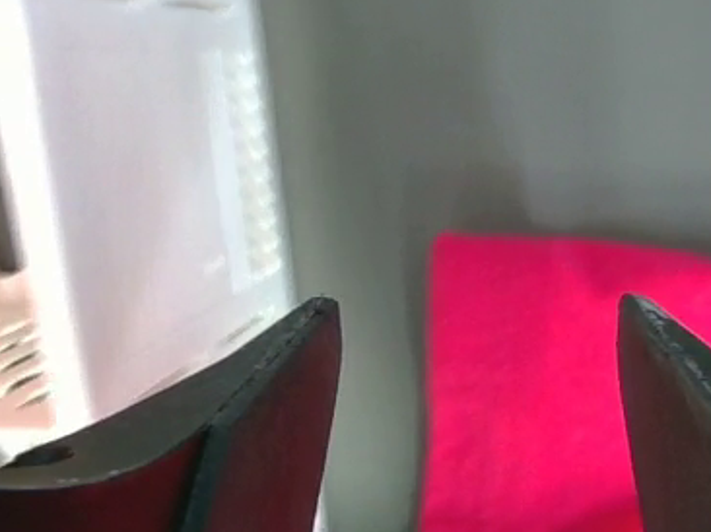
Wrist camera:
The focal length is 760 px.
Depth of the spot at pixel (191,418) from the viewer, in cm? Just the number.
9.1
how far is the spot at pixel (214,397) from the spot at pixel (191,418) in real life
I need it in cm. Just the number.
0.7
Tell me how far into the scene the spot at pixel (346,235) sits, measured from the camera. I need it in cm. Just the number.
21.5
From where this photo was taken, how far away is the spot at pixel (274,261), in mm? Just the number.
212
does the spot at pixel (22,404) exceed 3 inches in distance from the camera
Yes.
